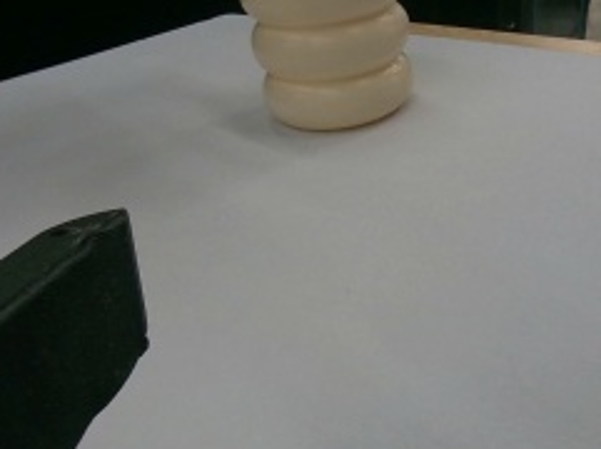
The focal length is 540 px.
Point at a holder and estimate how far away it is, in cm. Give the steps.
Pixel: (335, 33)
Opposite edges: (253, 42), (408, 30)
Size in the image = √((408 − 253)² + (42 − 30)²) = 155 px
Real size ≈ 9.5 cm
Distance = focal length × real size ÷ size in the image = 540 × 9.5 ÷ 155 = 33.1 cm
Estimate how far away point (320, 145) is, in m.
0.34
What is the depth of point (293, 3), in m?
0.30
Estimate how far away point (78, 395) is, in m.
0.07
